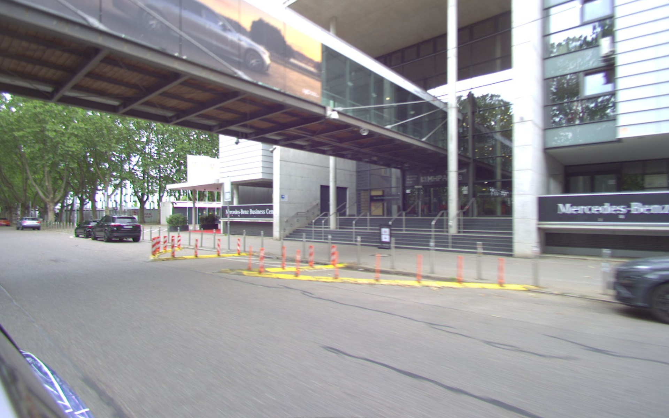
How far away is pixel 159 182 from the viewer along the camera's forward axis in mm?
56916

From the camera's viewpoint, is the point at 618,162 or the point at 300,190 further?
the point at 300,190

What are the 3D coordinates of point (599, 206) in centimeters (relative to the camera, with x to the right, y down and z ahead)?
(967, -7, 1246)

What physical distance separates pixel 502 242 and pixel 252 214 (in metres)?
17.3

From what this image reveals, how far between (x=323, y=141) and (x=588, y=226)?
11.2 m

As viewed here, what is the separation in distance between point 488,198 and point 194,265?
1794cm

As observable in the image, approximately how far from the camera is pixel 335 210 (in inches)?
850

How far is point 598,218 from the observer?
1247cm

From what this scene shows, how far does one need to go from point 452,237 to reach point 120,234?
20.1 meters

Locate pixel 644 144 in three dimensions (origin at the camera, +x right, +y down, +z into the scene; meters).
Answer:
(12.15, -2.40, 13.42)

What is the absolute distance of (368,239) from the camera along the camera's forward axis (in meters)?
18.8

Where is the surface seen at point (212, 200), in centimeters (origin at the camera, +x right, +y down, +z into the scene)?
(-2088, -129, 6226)

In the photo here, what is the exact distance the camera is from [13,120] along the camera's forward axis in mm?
40293

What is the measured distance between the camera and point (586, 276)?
9658 millimetres

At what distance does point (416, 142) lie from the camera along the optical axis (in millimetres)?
16673

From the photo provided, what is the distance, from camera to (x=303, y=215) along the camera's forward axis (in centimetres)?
2402

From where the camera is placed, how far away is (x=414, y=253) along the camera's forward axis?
15.4m

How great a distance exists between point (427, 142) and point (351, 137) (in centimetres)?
420

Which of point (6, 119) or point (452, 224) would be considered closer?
point (452, 224)

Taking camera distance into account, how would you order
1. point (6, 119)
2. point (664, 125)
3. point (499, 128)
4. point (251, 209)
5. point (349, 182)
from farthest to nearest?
point (6, 119)
point (349, 182)
point (251, 209)
point (499, 128)
point (664, 125)

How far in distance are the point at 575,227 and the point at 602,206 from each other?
1.11m

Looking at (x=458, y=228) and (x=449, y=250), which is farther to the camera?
(x=458, y=228)

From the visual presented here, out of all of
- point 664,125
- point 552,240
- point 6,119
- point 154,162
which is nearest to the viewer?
point 664,125
